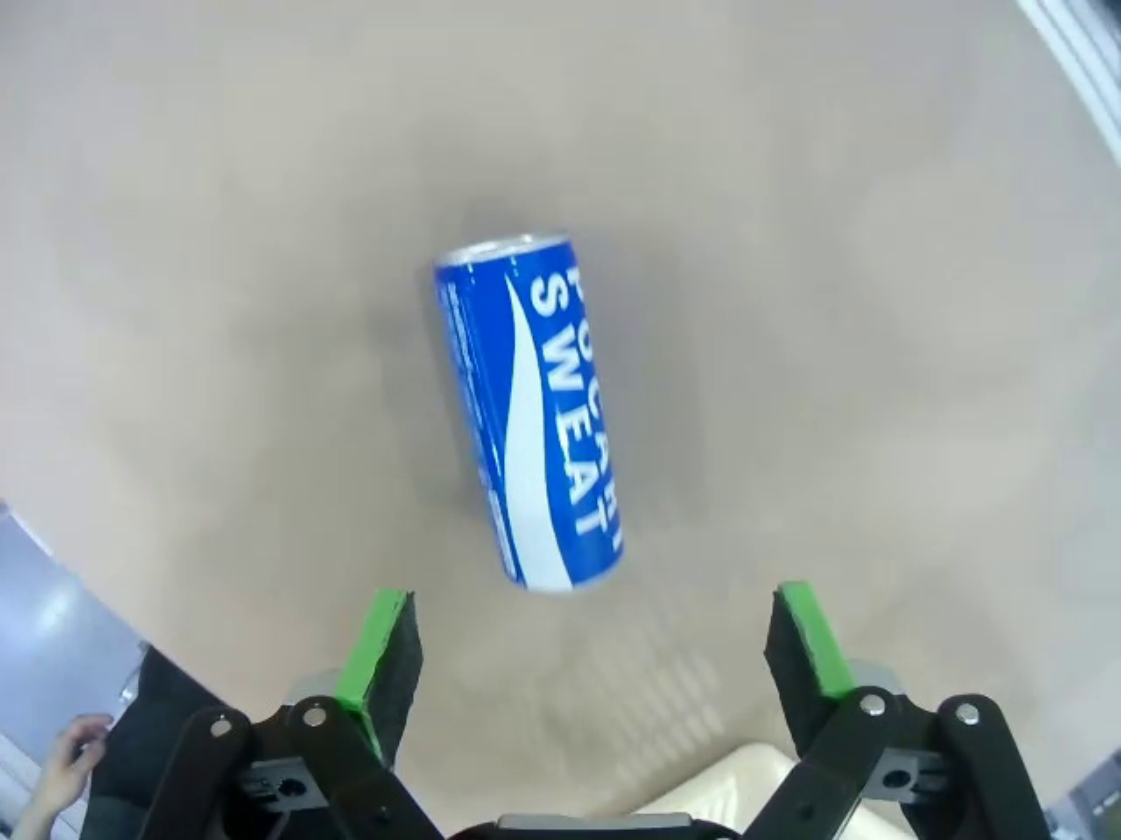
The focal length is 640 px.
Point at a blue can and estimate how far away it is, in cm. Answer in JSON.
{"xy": [512, 296], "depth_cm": 20.3}
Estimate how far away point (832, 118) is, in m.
0.217
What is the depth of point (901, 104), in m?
0.212
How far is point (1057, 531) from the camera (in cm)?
28.3
